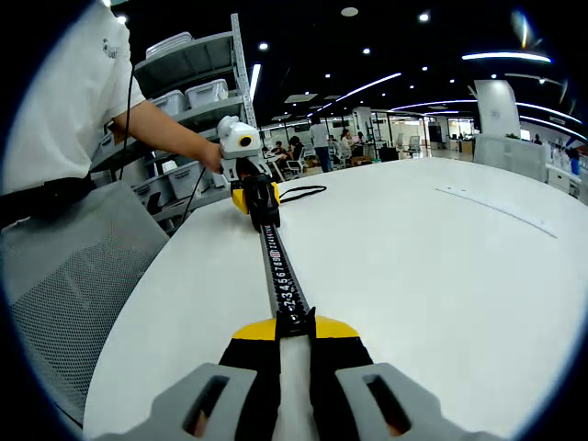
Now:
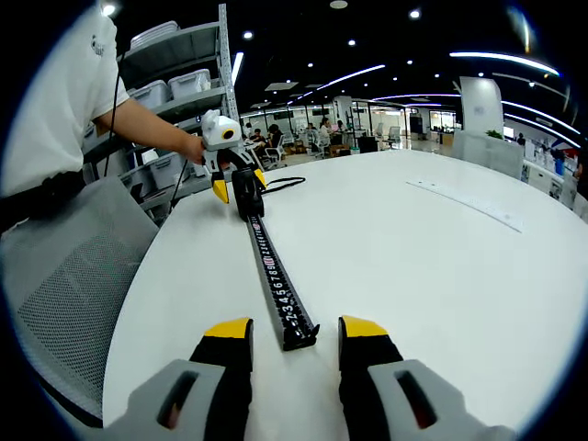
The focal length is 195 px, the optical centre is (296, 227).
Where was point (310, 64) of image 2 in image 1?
[327, 75]
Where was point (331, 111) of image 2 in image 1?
[351, 123]
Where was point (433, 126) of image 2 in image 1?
[451, 134]
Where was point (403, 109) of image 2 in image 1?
[422, 118]
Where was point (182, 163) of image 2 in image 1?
[200, 172]
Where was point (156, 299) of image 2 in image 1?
[156, 308]
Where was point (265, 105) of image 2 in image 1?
[286, 117]
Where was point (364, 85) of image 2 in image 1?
[382, 95]
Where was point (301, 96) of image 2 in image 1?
[321, 108]
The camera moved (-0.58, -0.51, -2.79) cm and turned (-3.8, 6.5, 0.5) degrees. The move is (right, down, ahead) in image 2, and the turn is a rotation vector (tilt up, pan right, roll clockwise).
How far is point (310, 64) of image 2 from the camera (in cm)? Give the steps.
Same point in image 1: (327, 75)
Lens distortion: too large to triangulate
Depth by eye: about 342.1 cm
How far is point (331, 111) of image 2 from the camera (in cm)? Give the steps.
Same point in image 1: (351, 123)
Lens distortion: too large to triangulate
Depth by eye: about 546.6 cm
